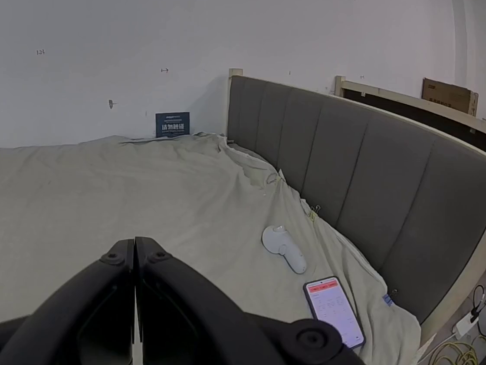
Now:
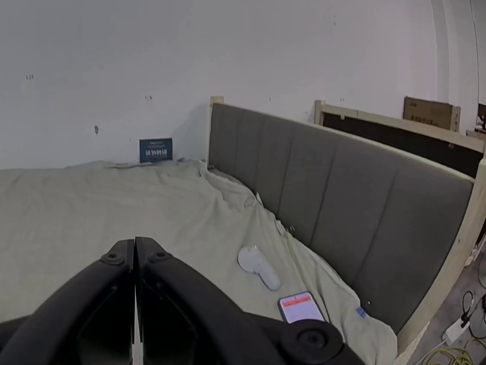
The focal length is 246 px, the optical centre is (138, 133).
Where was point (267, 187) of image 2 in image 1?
[290, 163]
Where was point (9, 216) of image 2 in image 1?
[21, 195]
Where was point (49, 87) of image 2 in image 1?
[60, 62]
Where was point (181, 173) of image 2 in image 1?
[200, 148]
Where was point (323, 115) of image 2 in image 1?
[344, 91]
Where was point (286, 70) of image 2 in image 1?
[305, 43]
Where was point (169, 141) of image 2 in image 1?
[186, 115]
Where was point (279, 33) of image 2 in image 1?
[298, 5]
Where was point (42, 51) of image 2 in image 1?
[52, 25]
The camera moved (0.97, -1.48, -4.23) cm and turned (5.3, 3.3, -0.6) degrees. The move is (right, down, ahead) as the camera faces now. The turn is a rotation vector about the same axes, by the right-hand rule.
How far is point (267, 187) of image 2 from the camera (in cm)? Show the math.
Same point in image 1: (290, 163)
Lens distortion: too large to triangulate
Depth by eye ≈ 69.2 cm
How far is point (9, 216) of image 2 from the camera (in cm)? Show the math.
Same point in image 1: (21, 195)
Lens distortion: too large to triangulate
Depth by eye ≈ 70.0 cm
